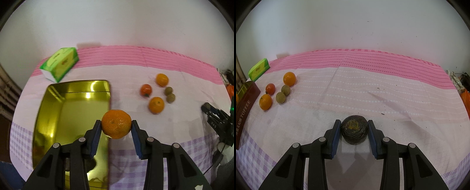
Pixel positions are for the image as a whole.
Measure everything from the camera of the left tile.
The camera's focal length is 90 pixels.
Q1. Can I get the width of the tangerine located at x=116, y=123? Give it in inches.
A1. 1.5 in

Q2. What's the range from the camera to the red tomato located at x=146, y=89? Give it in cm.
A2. 20.5 cm

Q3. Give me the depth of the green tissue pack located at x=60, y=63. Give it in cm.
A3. 23.7 cm

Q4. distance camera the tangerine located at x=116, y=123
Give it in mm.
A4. 105 mm

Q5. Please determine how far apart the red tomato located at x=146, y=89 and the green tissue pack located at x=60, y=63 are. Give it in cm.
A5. 27.0 cm

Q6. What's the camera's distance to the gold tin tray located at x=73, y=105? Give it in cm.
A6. 21.2 cm

